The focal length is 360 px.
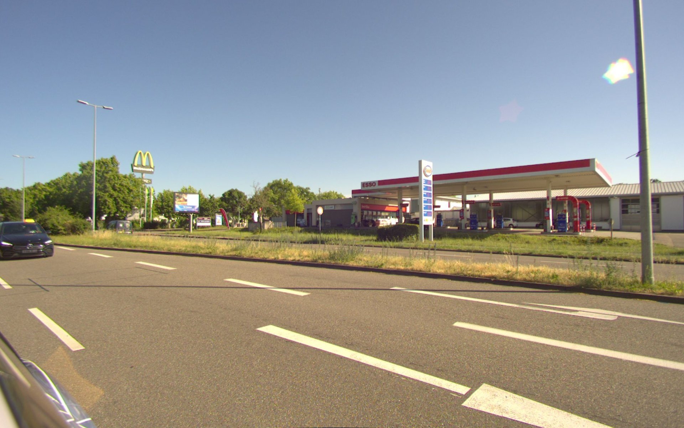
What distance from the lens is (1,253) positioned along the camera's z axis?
47.9ft

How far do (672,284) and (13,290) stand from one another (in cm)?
1372

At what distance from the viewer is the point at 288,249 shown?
13577 millimetres

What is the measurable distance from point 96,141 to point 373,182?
88.8ft

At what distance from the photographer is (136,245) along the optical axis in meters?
18.6

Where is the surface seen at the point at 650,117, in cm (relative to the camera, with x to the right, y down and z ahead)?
(613, -180, 694)

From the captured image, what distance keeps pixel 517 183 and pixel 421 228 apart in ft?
50.0

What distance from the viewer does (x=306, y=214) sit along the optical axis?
69.1m

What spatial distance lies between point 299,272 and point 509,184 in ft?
112

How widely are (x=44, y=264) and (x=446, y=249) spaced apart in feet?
65.4

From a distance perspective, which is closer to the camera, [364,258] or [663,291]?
[663,291]

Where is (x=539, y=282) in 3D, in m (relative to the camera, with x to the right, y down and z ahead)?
(4.30, 1.43, 7.54)

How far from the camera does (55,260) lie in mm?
14464

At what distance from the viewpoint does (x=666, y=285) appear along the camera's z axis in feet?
21.5

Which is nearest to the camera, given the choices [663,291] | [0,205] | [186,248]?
[663,291]

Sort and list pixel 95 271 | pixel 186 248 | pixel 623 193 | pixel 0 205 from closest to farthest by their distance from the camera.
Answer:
1. pixel 95 271
2. pixel 186 248
3. pixel 623 193
4. pixel 0 205

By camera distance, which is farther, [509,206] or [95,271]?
[509,206]

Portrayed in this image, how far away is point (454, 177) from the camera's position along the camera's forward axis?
3528 centimetres

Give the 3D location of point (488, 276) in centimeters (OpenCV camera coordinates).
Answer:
(353, 145, 826)

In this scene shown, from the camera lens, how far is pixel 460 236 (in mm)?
31542

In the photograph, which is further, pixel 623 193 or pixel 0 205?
pixel 0 205

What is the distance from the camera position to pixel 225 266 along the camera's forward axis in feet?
38.8

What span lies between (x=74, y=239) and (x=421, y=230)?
24.5 meters
